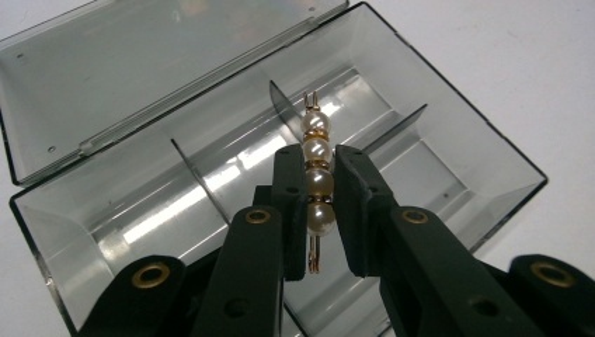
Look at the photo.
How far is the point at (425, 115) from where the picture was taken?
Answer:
166mm
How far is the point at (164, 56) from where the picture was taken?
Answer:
190mm
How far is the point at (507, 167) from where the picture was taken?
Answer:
141mm
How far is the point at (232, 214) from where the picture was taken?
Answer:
159mm
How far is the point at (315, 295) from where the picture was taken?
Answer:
148mm
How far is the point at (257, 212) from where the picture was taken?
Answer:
75mm
